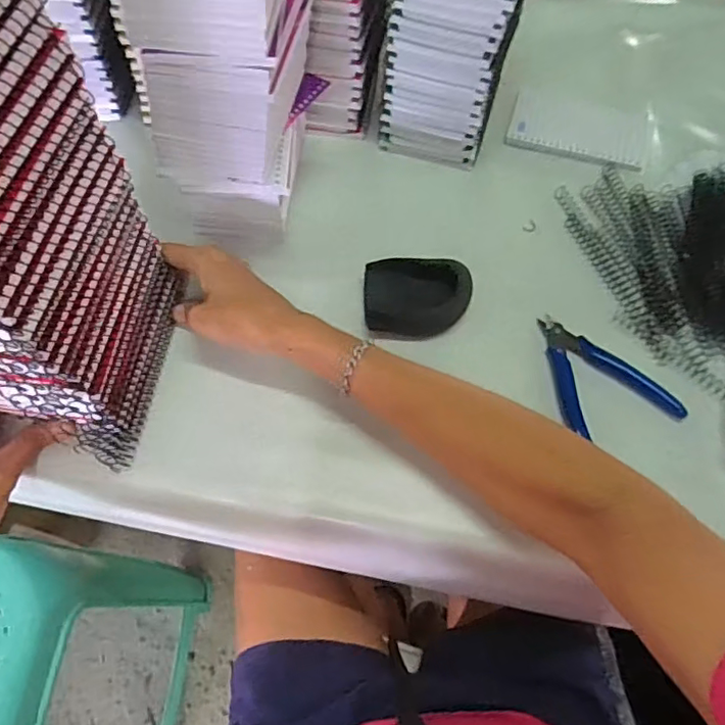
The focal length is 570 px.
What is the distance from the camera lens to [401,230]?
0.53 m

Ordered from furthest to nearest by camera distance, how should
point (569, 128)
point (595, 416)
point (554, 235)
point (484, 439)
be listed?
point (569, 128), point (554, 235), point (595, 416), point (484, 439)

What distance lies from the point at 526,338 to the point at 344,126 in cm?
27.1

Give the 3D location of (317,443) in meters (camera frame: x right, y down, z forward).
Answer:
(-0.034, 0.061, 0.423)

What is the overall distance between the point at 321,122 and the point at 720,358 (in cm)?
40.8

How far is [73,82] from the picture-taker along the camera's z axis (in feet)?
0.91

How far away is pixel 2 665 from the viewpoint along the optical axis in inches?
21.95

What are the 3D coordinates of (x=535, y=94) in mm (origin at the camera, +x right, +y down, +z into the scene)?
(174, -269, 580)

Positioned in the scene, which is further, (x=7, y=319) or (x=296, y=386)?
(x=296, y=386)

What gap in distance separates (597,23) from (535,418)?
1.825 feet

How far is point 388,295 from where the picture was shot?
46.3 centimetres

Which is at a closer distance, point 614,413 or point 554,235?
point 614,413

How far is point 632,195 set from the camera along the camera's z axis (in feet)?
1.75

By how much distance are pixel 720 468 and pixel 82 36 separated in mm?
610

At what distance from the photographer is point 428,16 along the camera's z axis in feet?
1.48

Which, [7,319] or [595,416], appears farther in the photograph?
[595,416]

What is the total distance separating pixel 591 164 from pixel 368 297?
0.867 feet

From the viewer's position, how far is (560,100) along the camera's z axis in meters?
0.58

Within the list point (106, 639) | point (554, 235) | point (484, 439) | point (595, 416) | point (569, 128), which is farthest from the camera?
point (106, 639)

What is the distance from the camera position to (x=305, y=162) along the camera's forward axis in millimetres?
551

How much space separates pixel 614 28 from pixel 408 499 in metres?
0.61

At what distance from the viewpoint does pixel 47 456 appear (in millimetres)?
406

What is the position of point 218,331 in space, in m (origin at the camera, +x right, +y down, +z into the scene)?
(-0.100, -0.021, 0.393)
